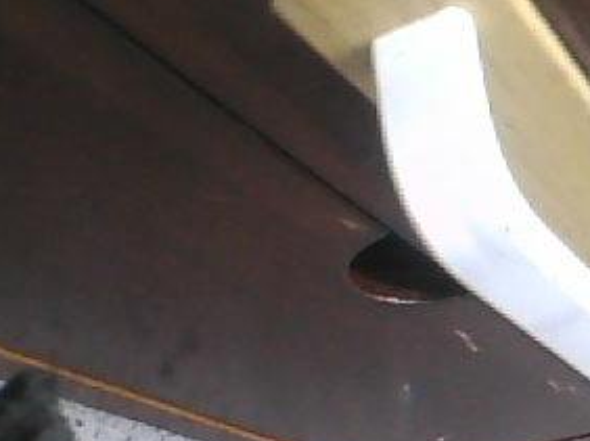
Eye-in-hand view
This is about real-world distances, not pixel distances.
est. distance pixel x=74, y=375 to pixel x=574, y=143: 14.7 cm.
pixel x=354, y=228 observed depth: 19.9 cm.
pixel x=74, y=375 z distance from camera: 26.0 cm.
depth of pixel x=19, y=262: 20.5 cm.
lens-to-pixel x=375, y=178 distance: 18.2 cm.
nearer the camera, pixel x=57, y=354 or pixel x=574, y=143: Pixel x=574, y=143.
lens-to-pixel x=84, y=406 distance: 27.8 cm.
